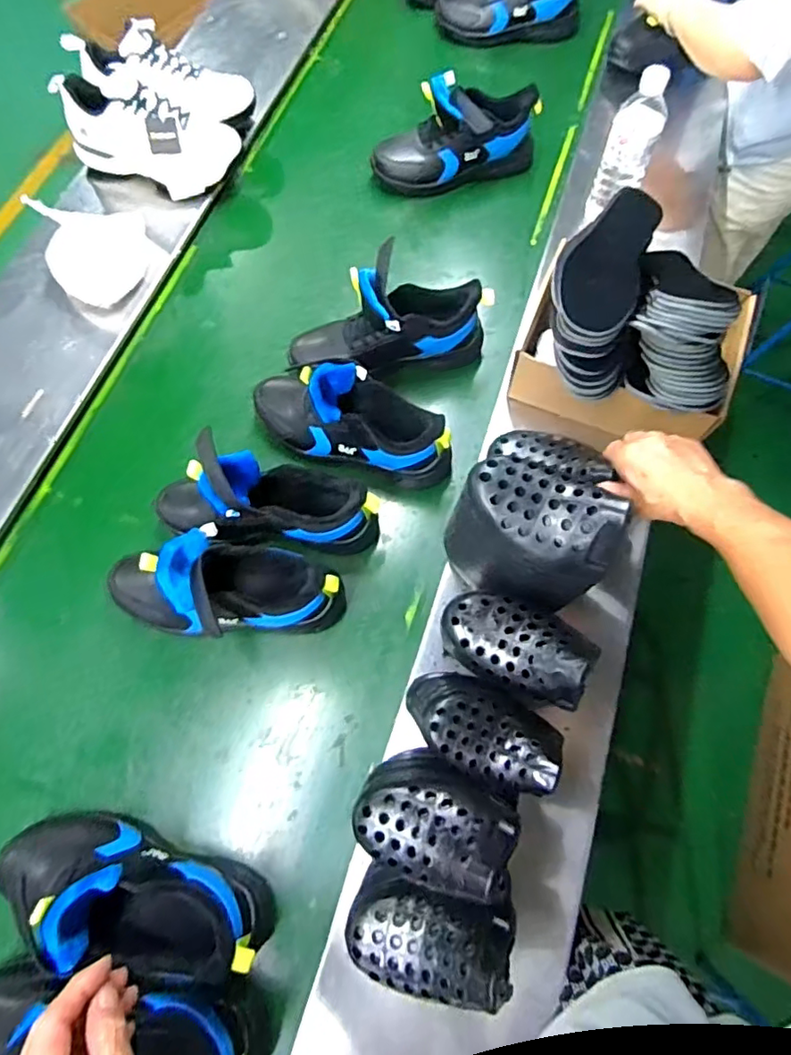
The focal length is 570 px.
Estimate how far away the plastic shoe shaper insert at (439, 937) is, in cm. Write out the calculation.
Edges: (347, 918), (509, 961)
Physical size across the view: about 13.7 cm
Size in the image = sqrt((509 - 347)^2 + (961 - 918)^2) = 168 px
Depth = focal length * physical size / size in the image = 570 * 13.7 / 168 = 46.5 cm
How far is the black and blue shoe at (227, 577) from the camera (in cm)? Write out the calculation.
Edges: (107, 583), (342, 583)
Physical size across the view: about 27.8 cm
Size in the image = 342 - 107 = 235 px
Depth = focal length * physical size / size in the image = 570 * 27.8 / 235 = 67.4 cm
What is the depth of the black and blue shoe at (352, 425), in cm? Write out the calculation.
Edges: (254, 390), (452, 447)
Physical size across the view: about 27.3 cm
Size in the image = sqrt((452 - 254)^2 + (447 - 390)^2) = 206 px
Depth = focal length * physical size / size in the image = 570 * 27.3 / 206 = 75.5 cm
